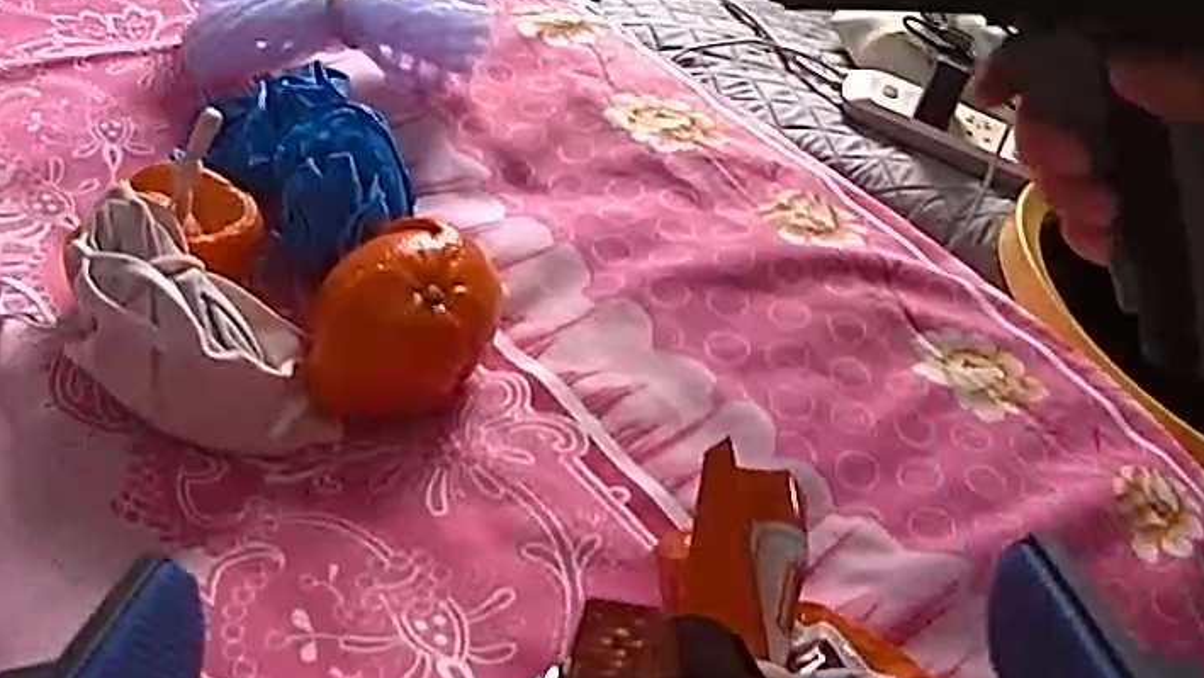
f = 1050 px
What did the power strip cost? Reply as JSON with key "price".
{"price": "can't tell from the photo"}

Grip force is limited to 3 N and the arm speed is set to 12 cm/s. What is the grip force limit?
3 N

Is the mandarin at pixel (408, 318) small enough across to fit a 9 cm opening? Write 1 for yes and 0 for no.
1

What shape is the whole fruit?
The fruit is roughly round.

How far off is the pale crumpled wad at pixel (187, 335) from the mandarin at pixel (408, 318)?
about 5.9 cm

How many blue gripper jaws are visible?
Two blue gripper jaws are visible.

